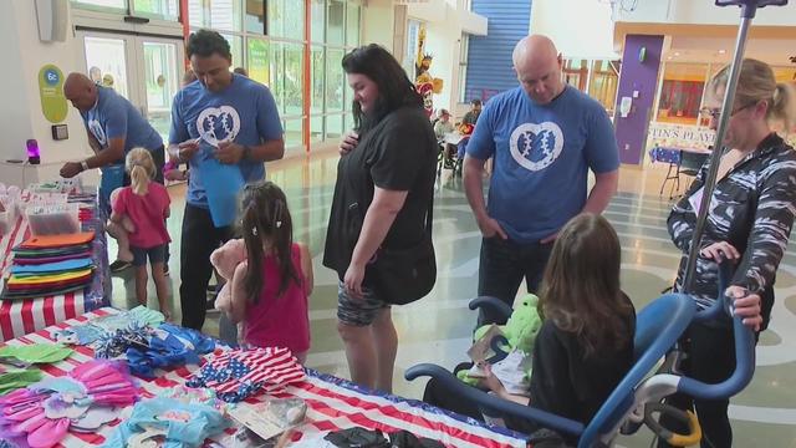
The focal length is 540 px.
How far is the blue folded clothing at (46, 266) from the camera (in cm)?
202.3
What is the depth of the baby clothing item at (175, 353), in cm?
150.4
